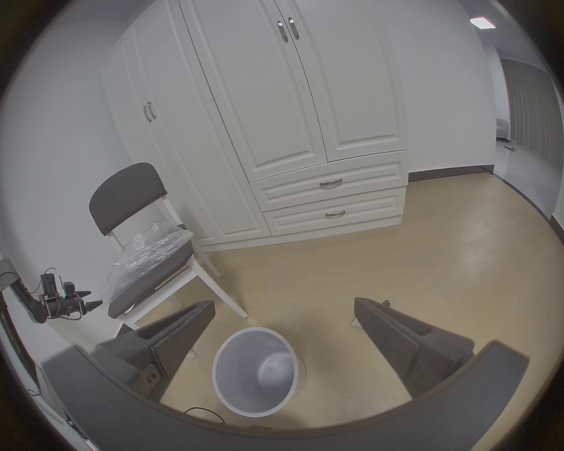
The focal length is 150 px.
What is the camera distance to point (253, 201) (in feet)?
2.710

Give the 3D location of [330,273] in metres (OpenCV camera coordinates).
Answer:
(0.237, 0.231, 0.706)

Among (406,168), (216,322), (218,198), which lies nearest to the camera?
(406,168)

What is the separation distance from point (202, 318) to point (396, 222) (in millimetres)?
1007

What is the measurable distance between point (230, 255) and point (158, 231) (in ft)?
2.087

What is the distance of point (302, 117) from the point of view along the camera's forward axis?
1.788 feet

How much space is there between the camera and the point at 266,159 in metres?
0.677

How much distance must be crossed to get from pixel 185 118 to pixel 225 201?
0.497 metres

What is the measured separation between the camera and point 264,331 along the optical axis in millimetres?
351

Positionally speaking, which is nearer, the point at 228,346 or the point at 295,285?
the point at 228,346

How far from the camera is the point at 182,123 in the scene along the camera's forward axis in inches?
23.26

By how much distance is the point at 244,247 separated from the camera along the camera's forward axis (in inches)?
42.42

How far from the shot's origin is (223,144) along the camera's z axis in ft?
2.132

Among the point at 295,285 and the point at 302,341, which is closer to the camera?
the point at 302,341

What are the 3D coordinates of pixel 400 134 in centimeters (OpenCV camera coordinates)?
(52.2, -40.3, 50.1)

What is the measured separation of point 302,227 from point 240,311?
21.95 inches

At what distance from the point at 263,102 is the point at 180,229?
1.939 feet

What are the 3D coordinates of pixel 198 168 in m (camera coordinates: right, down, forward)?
(-0.458, -0.313, 0.740)

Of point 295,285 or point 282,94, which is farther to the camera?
point 295,285

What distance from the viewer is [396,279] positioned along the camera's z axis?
55.0 cm

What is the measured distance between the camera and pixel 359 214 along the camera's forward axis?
2.550 feet

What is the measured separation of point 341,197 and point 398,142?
37.9cm

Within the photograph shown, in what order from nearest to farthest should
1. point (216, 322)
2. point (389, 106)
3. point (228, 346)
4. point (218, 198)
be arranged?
point (228, 346), point (389, 106), point (216, 322), point (218, 198)
